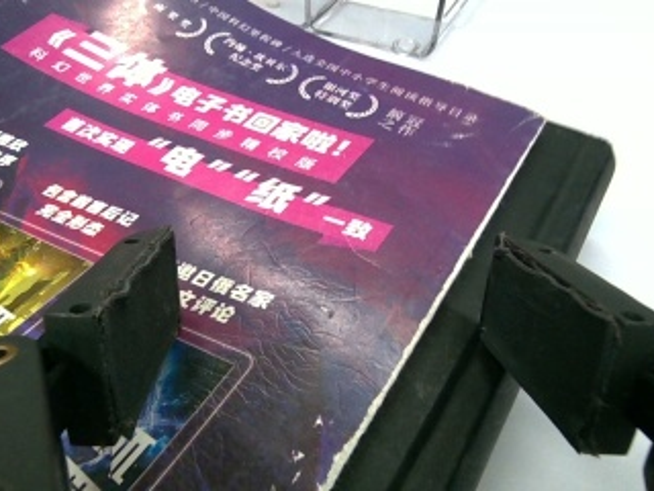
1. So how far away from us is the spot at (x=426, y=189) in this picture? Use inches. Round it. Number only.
5
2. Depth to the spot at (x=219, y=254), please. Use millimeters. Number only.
104
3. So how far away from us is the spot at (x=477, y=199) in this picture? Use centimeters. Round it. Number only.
13
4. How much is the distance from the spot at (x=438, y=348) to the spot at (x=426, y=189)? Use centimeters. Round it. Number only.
5
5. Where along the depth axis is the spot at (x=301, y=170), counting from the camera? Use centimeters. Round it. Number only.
14
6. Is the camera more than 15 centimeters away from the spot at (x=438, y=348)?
Nope.
